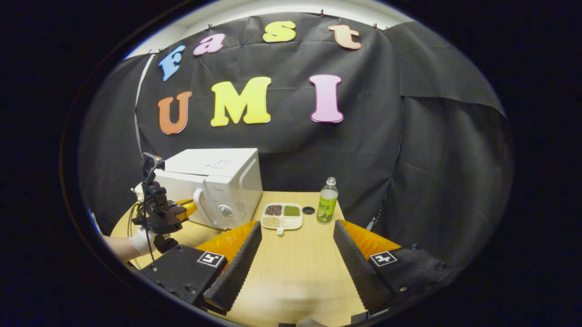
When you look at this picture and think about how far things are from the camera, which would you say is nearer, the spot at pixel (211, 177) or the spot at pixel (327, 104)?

the spot at pixel (211, 177)

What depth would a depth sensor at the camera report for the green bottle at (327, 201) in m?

roughly 0.476 meters

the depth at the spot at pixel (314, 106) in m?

roughly 0.689 meters

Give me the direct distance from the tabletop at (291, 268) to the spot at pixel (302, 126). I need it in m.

roughly 0.705 meters

